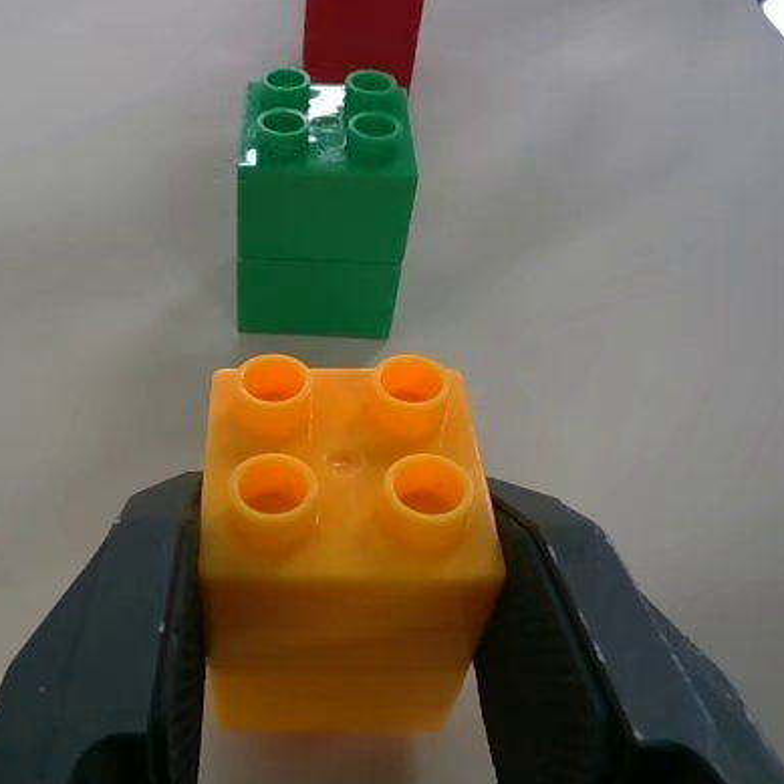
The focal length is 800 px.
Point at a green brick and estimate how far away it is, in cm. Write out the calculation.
Location: (325, 150)
Endpoints: (236, 163), (416, 168)
Size in pixels = √((416 - 236)² + (168 - 163)²) = 180 px
True size ≈ 3.1 cm
Distance from the camera = focal length · true size / size in pixels = 800 · 3.1 / 180 = 13.8 cm
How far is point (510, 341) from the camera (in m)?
0.159
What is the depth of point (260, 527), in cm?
7.7
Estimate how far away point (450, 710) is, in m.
0.094
